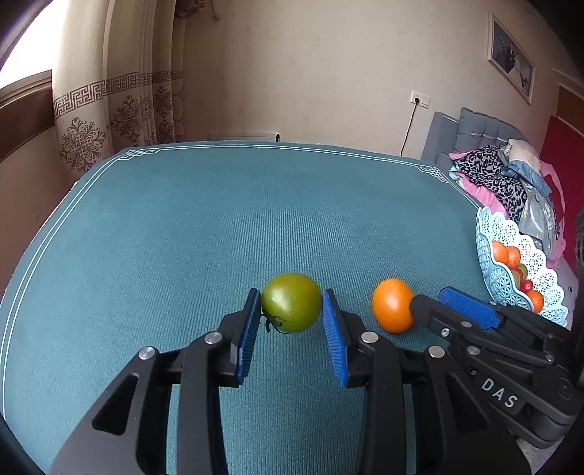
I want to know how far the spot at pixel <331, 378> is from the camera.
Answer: approx. 13.2 cm
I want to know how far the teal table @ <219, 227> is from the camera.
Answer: approx. 22.3 cm
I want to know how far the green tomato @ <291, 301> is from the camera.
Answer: approx. 11.3 cm
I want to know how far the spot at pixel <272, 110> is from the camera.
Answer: approx. 118.8 cm
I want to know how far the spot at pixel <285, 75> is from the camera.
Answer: approx. 105.0 cm
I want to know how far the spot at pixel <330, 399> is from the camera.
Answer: approx. 12.1 cm
